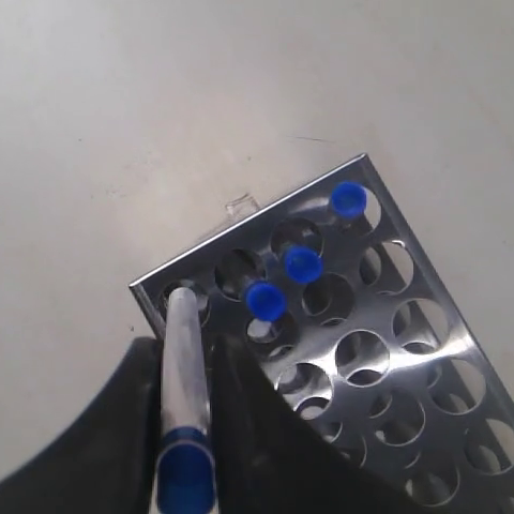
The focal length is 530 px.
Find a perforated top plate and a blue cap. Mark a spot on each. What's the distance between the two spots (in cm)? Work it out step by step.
Perforated top plate: pixel (372, 353), depth ~ 21.0 cm
Blue cap: pixel (348, 197), depth ~ 17.8 cm
Gap across the image ~ 6.3 cm
Depth gap = 21.0 - 17.8 = 3.2 cm
Total distance = sqrt(gap across the image**2 + depth gap**2) = sqrt(6.3**2 + 3.2**2) = 7.1 cm
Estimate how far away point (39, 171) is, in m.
0.303
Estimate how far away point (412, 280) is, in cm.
20.8
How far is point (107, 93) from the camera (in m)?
0.305
